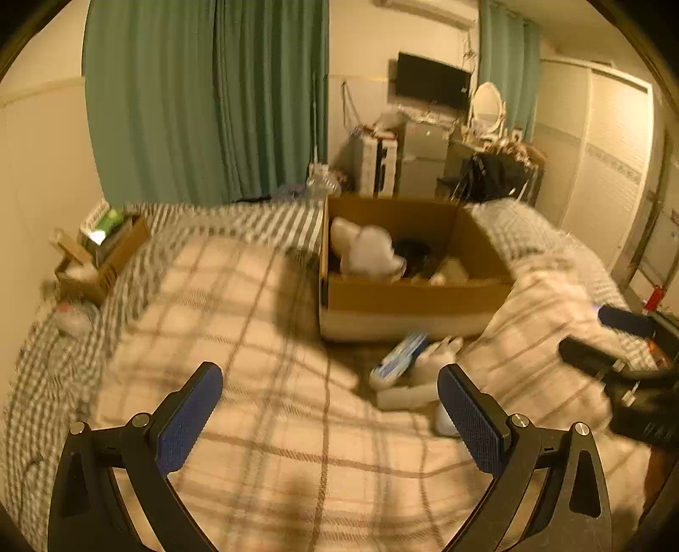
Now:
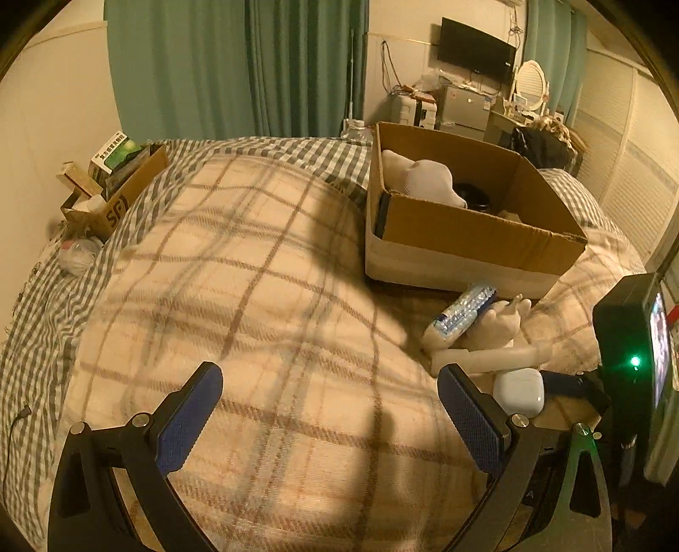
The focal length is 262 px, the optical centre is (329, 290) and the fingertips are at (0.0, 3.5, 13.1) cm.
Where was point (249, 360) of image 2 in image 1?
[234, 409]
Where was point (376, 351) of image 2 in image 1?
[328, 396]
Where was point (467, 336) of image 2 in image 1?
[408, 374]
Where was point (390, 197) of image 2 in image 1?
[328, 283]
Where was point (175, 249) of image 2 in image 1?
[170, 327]
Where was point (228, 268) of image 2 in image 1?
[213, 343]
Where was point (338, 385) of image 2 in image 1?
[297, 422]
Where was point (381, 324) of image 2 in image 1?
[334, 374]
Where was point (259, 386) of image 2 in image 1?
[242, 425]
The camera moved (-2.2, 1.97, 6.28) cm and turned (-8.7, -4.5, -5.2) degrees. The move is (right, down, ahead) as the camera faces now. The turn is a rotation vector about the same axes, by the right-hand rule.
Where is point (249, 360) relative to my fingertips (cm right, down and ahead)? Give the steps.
Same point in image 1: (234, 409)
Lens distortion: too large to triangulate
Estimated depth ≈ 13.0 cm
Right of the camera ≈ -4.2 cm
Down from the camera ≈ 3.7 cm
Offset = (right, down, depth) − fingertips = (-4.2, 3.7, 13.0) − (0.0, 3.5, 13.1) = (-4.2, 0.2, -0.1) cm
Between the fingers? maybe
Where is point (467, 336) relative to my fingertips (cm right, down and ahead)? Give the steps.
Same point in image 1: (408, 374)
Lens distortion: too large to triangulate
Estimated depth ≈ 19.4 cm
Right of the camera ≈ 11.5 cm
Down from the camera ≈ 3.9 cm
Offset = (right, down, depth) − fingertips = (11.5, 3.9, 19.4) − (0.0, 3.5, 13.1) = (11.5, 0.4, 6.3) cm
Between the fingers? no
